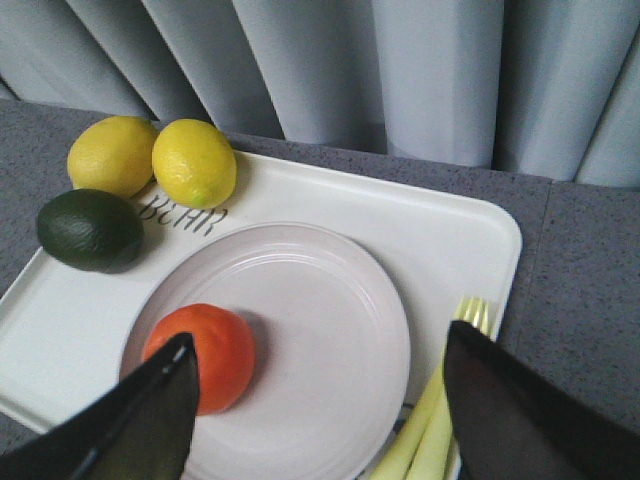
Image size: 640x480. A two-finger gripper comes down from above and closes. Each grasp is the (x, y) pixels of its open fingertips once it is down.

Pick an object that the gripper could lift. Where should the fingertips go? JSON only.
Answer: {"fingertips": [[44, 253], [137, 199]]}

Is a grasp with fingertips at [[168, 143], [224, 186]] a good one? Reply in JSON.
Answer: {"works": true}

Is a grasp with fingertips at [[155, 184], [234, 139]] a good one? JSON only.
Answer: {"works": true}

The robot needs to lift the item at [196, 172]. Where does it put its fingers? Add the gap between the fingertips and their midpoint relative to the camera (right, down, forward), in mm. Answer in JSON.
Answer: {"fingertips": [[151, 175], [240, 154]], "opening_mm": 81, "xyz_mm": [-107, -54, 410]}

